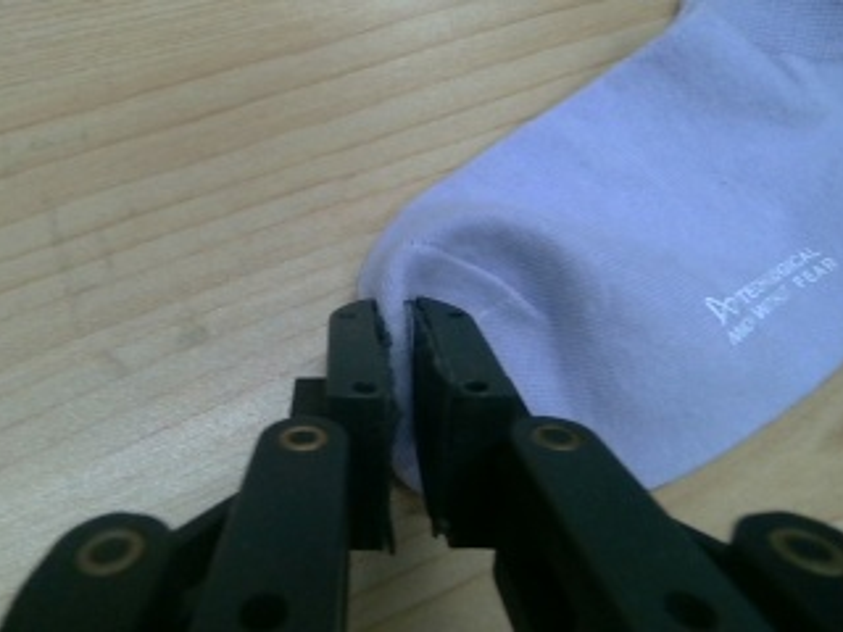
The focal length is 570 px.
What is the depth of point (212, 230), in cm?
12.2
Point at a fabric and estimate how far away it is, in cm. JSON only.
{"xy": [657, 243], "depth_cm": 10.8}
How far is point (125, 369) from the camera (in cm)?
11.0
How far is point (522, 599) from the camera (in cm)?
6.8
